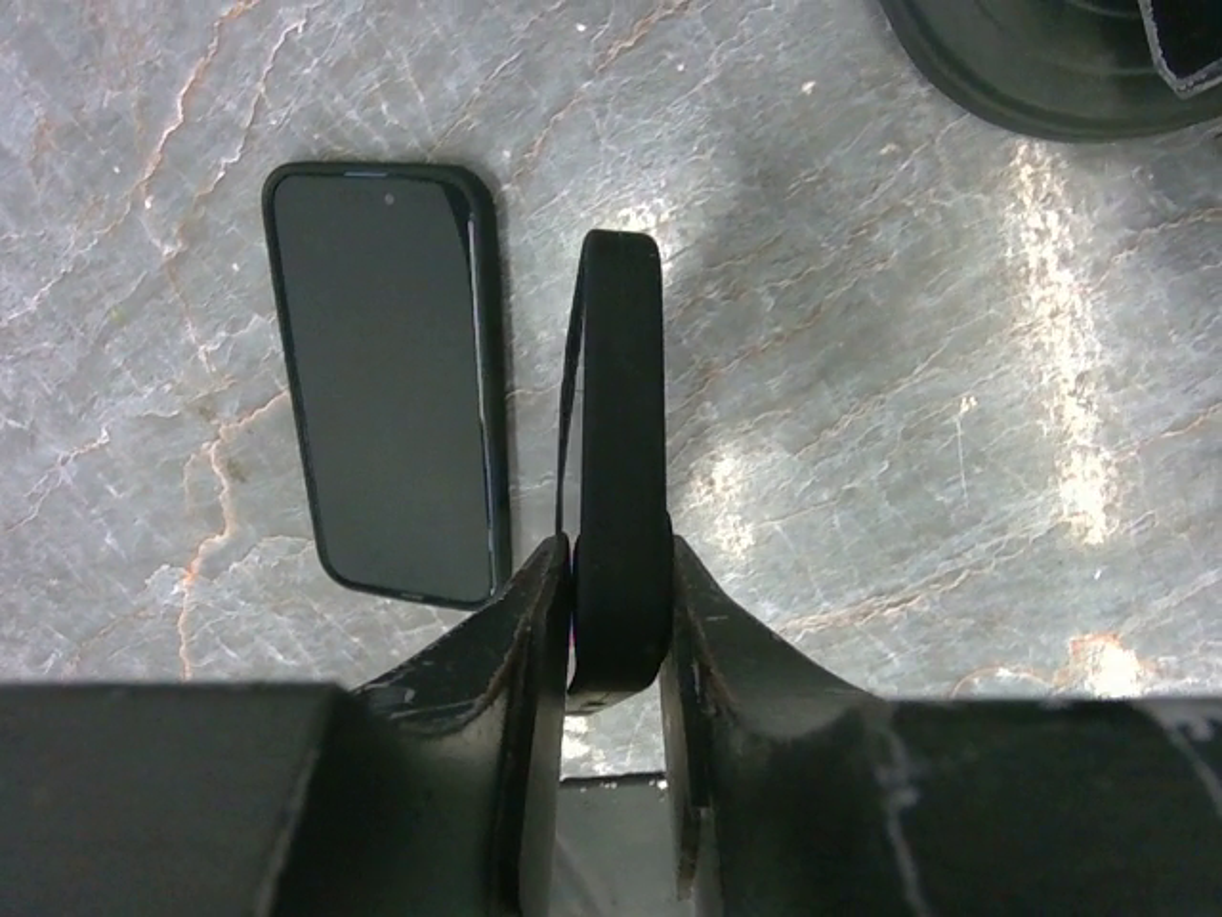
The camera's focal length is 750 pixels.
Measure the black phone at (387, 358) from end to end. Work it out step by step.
Physical size ≈ 14.9 cm
Edge pixels: (377, 164), (400, 597)
Size in pixels = √((400 - 377)² + (597 - 164)²) = 434 px
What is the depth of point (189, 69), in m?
0.232
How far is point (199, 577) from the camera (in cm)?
31.8
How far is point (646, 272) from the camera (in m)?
0.132
